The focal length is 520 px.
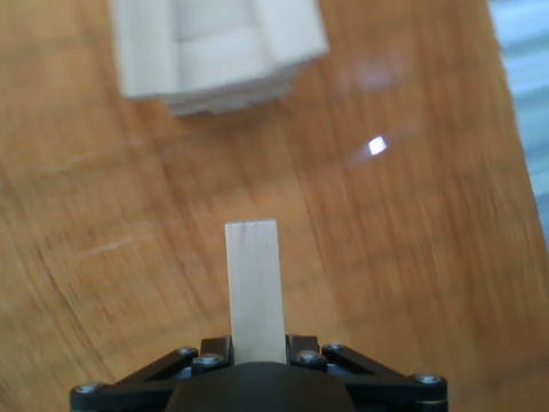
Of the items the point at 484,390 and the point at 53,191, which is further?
the point at 484,390

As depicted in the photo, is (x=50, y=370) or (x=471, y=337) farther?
(x=471, y=337)

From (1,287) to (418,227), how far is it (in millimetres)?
281

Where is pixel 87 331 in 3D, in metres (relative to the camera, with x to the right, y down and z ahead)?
(-0.123, 0.082, 0.341)

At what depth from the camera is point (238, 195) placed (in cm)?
34.6

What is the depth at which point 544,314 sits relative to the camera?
38.7cm

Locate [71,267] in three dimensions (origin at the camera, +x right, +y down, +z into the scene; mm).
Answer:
(-132, 40, 335)

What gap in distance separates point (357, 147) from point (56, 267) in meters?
0.21

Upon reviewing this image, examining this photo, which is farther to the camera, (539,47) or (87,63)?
(539,47)

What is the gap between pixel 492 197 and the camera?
37.3 cm

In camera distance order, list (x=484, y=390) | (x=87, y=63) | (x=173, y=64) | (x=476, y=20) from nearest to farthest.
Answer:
(x=173, y=64) → (x=87, y=63) → (x=476, y=20) → (x=484, y=390)

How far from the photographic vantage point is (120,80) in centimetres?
32.9

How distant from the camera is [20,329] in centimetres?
33.4

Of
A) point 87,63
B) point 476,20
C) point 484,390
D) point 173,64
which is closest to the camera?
point 173,64

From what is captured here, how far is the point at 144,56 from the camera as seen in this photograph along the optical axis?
0.766 feet

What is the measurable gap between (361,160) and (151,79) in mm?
171

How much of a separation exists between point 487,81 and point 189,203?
0.22 metres

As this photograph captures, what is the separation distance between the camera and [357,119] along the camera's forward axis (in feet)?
1.16

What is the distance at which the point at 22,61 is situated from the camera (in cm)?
32.0

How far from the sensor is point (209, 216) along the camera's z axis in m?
0.34

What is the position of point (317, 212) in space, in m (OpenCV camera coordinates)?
(0.030, 0.004, 0.356)

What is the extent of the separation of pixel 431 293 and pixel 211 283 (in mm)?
158

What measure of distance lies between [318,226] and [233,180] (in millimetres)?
66
